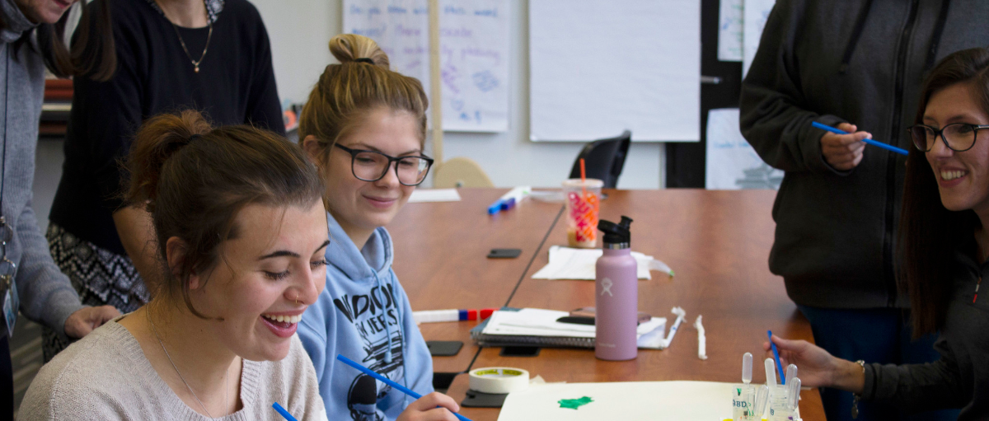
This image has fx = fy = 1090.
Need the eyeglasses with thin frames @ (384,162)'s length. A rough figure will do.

15 cm

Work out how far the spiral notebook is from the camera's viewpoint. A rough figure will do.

169 cm

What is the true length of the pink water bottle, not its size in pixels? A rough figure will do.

21 cm

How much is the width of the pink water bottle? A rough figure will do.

6 cm

